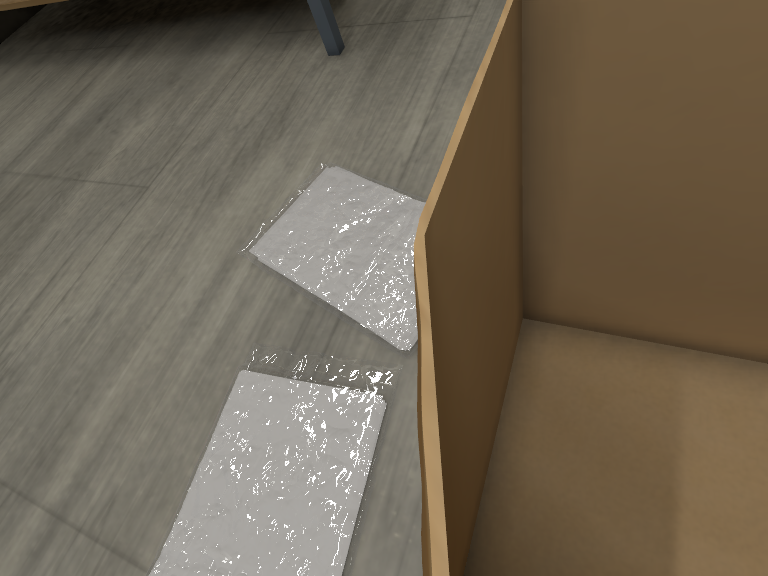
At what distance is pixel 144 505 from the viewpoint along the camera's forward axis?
1.934 ft

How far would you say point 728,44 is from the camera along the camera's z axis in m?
0.238

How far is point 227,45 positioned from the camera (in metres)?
1.278

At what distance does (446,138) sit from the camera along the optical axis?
2.677 ft

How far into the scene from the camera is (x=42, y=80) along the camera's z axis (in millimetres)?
1525

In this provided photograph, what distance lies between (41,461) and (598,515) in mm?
785

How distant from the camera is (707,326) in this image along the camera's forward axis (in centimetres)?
45.8

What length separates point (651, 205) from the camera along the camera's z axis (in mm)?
349

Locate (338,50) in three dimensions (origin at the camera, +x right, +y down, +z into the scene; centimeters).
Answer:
(-11.2, -58.4, 106.8)

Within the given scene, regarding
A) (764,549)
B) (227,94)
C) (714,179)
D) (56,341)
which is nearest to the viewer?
(714,179)

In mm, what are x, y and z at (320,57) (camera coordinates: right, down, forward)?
(-161, -583, 1098)

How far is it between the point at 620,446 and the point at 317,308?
1.456 ft

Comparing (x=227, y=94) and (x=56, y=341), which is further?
(x=227, y=94)

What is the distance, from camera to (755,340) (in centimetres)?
45.0

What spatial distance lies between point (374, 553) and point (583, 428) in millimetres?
274

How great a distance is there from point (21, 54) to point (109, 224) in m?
1.395

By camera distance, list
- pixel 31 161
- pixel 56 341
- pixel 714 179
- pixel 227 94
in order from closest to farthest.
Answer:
pixel 714 179 < pixel 56 341 < pixel 227 94 < pixel 31 161

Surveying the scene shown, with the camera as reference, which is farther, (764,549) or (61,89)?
(61,89)

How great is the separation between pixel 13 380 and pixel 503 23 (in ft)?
3.168

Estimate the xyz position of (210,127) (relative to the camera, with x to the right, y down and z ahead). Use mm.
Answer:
(-424, -392, 1061)

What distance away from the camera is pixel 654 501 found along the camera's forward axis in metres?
0.440

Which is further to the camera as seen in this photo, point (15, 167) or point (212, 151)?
point (15, 167)

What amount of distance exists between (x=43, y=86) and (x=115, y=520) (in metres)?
1.575
